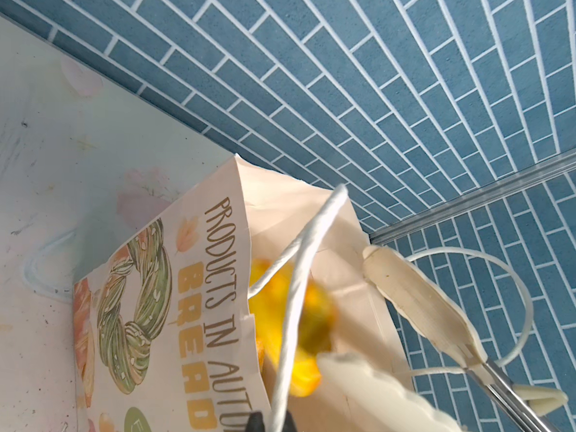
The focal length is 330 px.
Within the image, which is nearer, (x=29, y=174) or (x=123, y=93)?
(x=29, y=174)

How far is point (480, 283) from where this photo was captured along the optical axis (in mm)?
828

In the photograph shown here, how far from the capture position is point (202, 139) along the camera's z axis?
1.857 feet

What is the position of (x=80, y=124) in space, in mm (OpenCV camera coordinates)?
(-262, -107, 406)

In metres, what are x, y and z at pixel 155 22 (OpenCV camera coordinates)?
(-0.180, -0.243, 0.441)

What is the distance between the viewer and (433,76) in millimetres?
567

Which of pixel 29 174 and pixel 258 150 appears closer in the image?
pixel 29 174

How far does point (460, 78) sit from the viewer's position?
57.7 cm

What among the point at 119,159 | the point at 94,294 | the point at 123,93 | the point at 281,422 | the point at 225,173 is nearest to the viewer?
the point at 281,422

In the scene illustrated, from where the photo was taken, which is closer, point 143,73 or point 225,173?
point 225,173

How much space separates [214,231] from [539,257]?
0.882m

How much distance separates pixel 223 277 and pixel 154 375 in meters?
0.079

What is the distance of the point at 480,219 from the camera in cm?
88.9

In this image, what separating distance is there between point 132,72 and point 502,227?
2.898 ft

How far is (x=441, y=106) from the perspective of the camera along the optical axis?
0.627m

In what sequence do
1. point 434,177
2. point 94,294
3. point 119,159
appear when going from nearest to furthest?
1. point 94,294
2. point 119,159
3. point 434,177

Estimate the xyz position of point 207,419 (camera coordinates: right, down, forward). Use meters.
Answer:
(-0.035, 0.082, 0.138)

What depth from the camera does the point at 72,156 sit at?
1.253ft

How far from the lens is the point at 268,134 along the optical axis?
0.640m

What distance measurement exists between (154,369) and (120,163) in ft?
1.059

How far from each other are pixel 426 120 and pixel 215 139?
0.409 meters

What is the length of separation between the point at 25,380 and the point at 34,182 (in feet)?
0.607

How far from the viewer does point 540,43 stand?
0.535m
